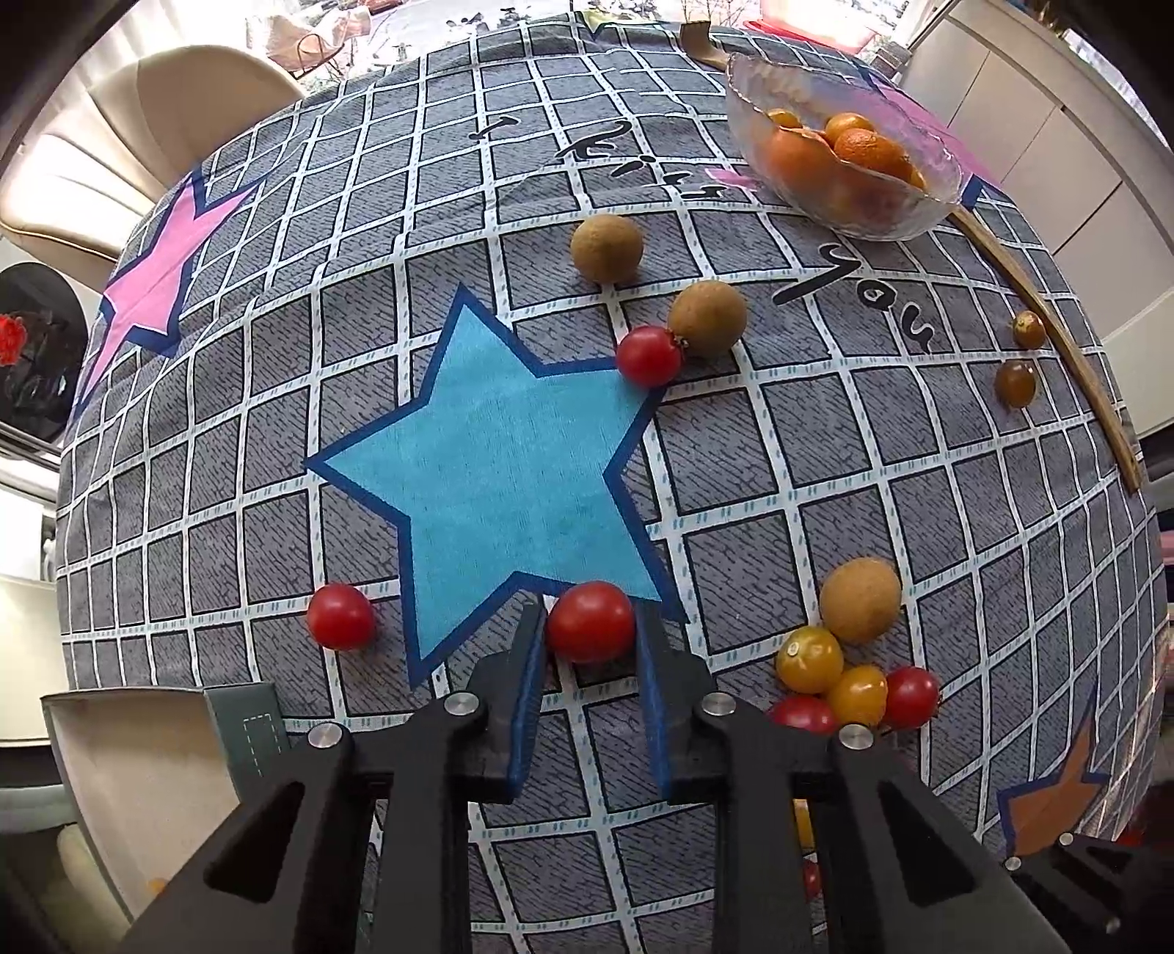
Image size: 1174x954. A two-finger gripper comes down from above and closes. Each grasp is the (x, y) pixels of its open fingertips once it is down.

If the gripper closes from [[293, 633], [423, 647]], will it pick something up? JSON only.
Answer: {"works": true}

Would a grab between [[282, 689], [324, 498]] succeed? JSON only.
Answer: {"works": false, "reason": "misses"}

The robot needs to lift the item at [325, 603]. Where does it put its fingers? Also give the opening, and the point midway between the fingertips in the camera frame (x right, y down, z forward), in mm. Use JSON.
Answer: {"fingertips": [[349, 550], [359, 683]], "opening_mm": 43, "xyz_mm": [-76, 37, 126]}

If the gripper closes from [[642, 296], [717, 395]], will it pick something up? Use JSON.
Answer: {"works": true}

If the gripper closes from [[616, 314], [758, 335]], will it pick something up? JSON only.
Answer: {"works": true}

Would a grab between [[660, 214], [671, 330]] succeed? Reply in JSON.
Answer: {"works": false, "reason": "slips"}

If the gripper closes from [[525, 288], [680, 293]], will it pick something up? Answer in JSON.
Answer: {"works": false, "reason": "slips"}

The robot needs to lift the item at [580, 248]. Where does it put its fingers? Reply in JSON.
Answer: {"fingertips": [[533, 255], [682, 271]]}

